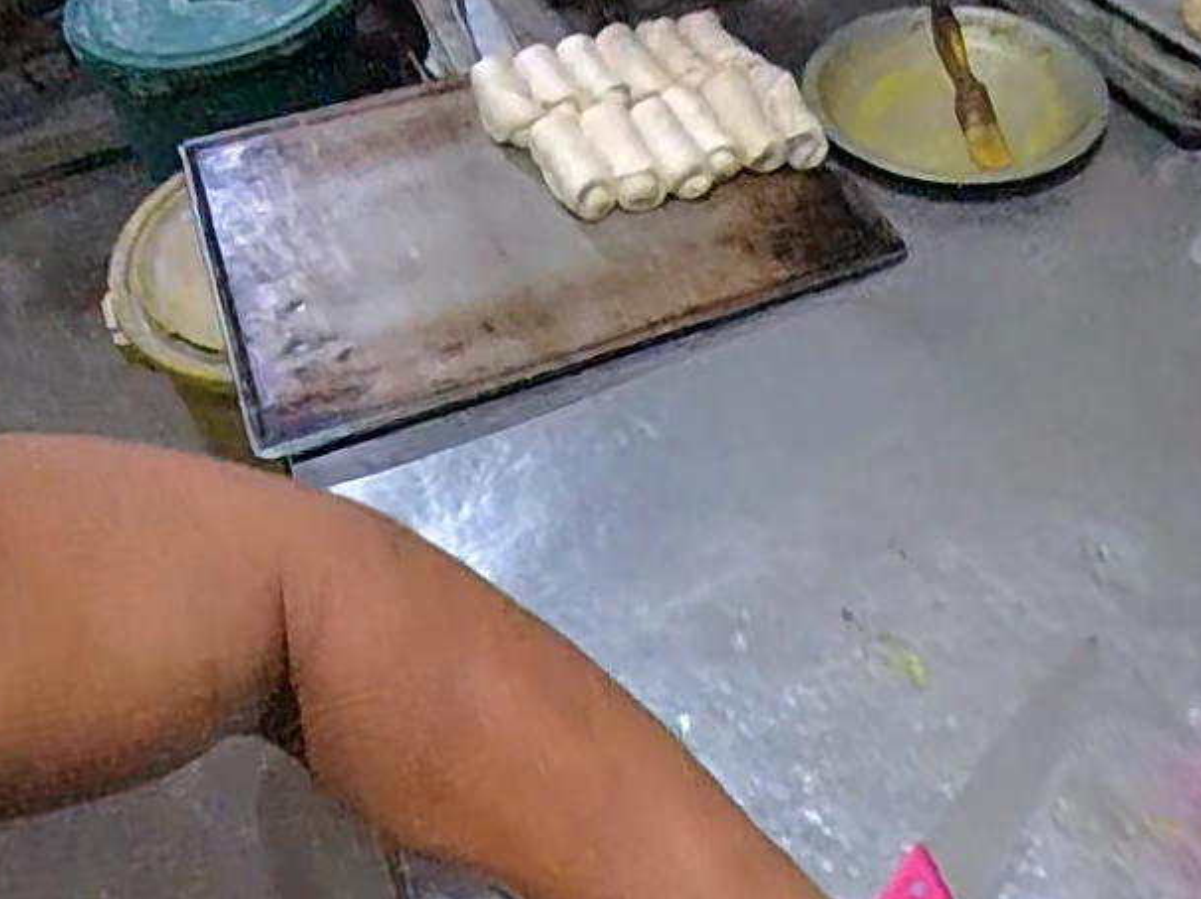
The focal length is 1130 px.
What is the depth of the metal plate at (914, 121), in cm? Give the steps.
Edge pixels: (802, 92), (1109, 94)
Real size ≈ 23.8 cm
Size in the image = √((1109 − 802)² + (94 − 92)²) = 307 px
Depth = focal length × real size / size in the image = 1130 × 23.8 / 307 = 87.6 cm
